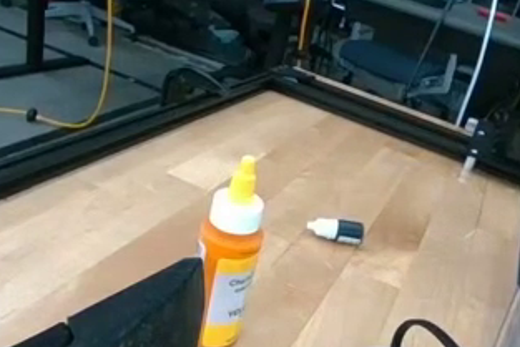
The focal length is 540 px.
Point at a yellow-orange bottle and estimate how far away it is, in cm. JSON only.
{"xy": [233, 238], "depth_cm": 29.2}
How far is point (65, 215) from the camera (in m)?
0.405
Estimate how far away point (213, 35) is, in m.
3.557
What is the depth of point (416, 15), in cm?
103.7
